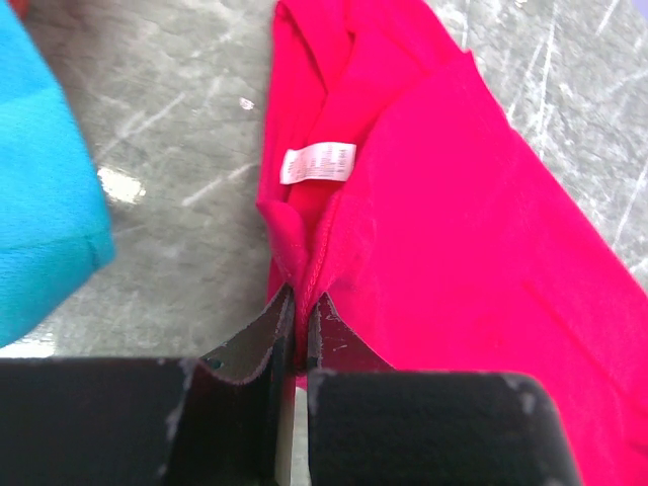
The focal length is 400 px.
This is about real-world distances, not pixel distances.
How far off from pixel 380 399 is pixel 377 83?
0.756ft

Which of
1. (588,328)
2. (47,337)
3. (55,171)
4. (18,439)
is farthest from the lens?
(588,328)

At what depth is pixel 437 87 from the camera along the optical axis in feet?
0.84

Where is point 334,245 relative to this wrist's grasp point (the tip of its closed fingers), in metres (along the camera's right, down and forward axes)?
(0.012, -0.018, 0.062)

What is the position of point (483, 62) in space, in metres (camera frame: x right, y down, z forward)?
(0.124, -0.142, 0.303)

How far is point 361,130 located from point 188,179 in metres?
0.10

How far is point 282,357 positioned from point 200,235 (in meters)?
0.15

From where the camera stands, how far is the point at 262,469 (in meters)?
0.07

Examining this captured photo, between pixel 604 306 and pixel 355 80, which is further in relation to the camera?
pixel 604 306

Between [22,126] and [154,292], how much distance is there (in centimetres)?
12.4

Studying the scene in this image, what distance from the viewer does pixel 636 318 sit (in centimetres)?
39.1

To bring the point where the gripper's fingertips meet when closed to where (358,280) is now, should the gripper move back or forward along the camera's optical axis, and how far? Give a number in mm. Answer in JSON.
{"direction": "forward", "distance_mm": 85}

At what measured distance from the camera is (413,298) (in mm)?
262

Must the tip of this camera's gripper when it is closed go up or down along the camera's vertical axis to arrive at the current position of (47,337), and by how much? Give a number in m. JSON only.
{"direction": "down", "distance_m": 0.026}

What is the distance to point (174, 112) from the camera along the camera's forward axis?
0.673 feet

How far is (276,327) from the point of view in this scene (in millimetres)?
99

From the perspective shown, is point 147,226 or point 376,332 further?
point 376,332

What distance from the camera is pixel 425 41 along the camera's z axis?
250 millimetres

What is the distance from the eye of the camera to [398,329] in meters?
0.26

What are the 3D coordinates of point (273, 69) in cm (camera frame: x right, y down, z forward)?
(-2.7, -9.8, 21.9)

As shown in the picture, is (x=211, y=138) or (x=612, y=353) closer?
(x=211, y=138)

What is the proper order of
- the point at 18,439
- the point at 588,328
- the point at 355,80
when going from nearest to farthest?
the point at 18,439
the point at 355,80
the point at 588,328

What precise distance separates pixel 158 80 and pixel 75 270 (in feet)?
0.46

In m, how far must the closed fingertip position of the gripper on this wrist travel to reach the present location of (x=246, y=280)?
0.09

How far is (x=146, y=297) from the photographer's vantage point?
204 millimetres

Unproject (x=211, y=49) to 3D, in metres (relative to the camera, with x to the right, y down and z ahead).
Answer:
(-0.060, -0.106, 0.212)

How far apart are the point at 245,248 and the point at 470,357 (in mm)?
183
